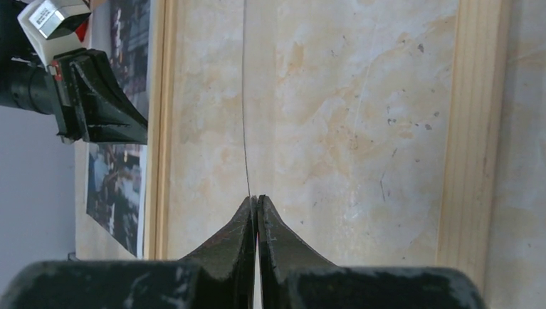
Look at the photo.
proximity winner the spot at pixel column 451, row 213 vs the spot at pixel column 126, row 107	spot at pixel column 451, row 213
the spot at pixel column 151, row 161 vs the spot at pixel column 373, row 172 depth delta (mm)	176
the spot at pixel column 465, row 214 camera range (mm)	150
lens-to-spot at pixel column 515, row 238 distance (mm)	136
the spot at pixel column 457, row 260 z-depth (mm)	151
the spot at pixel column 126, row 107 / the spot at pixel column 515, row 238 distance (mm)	368
